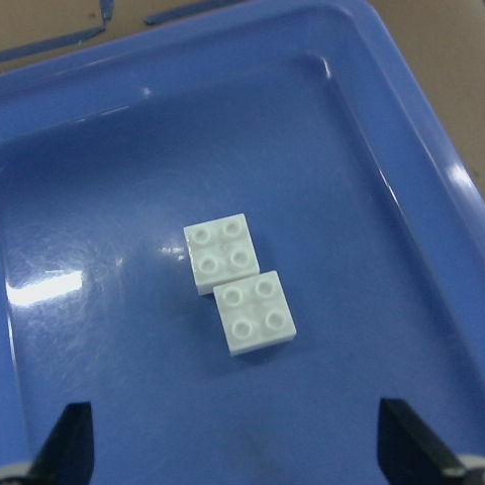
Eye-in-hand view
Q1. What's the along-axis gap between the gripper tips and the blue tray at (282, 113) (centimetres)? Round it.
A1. 13 cm

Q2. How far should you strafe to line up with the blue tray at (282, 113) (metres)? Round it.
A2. 0.04 m right

